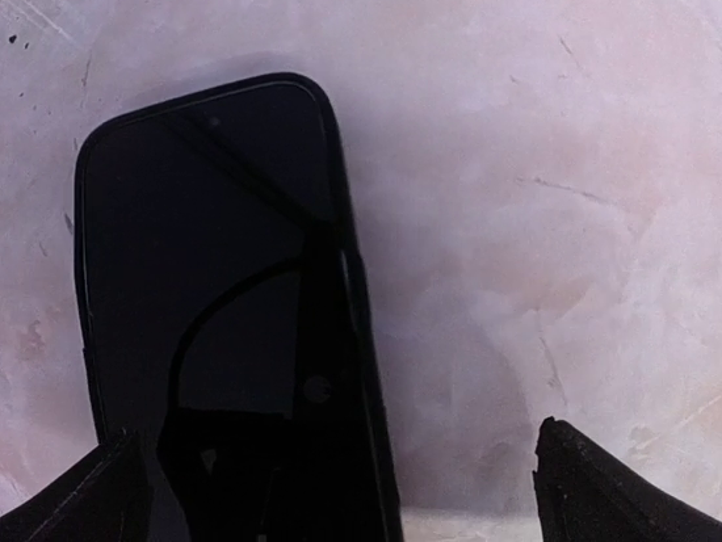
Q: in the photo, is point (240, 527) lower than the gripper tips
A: Yes.
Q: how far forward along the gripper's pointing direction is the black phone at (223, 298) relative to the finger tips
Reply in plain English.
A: Approximately 27 millimeters.
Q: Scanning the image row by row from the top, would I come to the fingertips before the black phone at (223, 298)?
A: No.
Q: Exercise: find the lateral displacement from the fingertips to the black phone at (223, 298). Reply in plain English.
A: Looks like 27 millimeters left.
